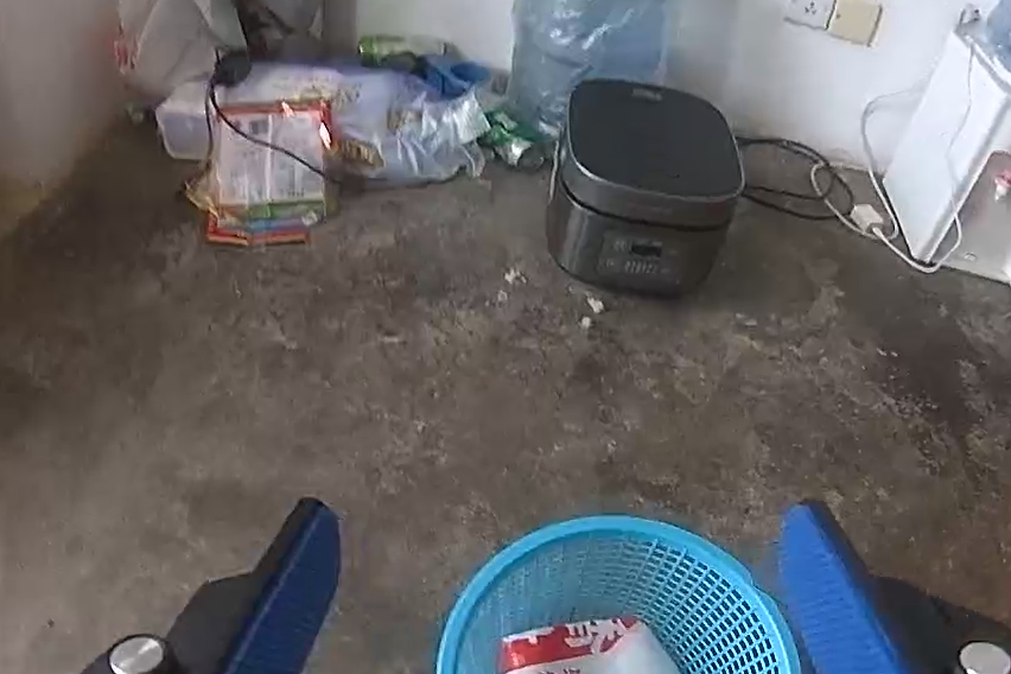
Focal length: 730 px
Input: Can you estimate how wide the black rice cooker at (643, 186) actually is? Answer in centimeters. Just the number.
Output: 23.4
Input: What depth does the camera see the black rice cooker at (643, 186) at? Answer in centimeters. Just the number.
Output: 85.4
